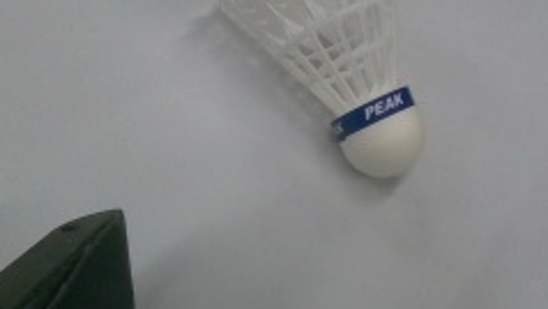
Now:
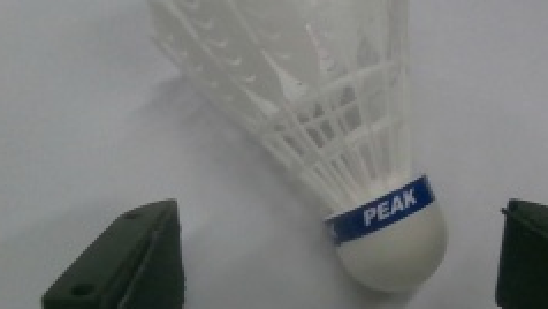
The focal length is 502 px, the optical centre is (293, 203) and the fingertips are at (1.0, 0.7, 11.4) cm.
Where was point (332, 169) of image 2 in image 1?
[341, 78]
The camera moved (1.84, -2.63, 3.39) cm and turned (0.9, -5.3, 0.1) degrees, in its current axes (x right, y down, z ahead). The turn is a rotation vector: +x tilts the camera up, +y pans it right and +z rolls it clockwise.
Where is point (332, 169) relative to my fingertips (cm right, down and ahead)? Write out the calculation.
Match in image 1: (341, 78)
Lens distortion: small
Corrected for the turn = (341, 78) rotated by (-0.9, 5.3, -0.1) degrees = (388, 85)
Shift in y = 85 - 169 = -84 px
Pixels from centre = 85 - 203 = -118 px
Depth = (focal length * move down - pixels from centre * move ahead) / shift = (502 * (-2.63) - (-118) * 3.39) / (-84) = (-1320.26 - (-400.02)) / (-84) = -920.24 / (-84) = 11.0 cm
Right of the camera = (x - centre x) * depth / focal length = (332 - 293) * 11.0 / 502 = 0.9 cm
Down from the camera = (y - centre y) * depth / focal length = (169 - 203) * 11.0 / 502 = -0.7 cm
From the fingertips = (right, down, depth) - fingertips = (0.9, -0.7, 11.0) - (1.0, 0.7, 11.4) = (-0.1, -1.4, -0.4) cm
Between the fingers? maybe
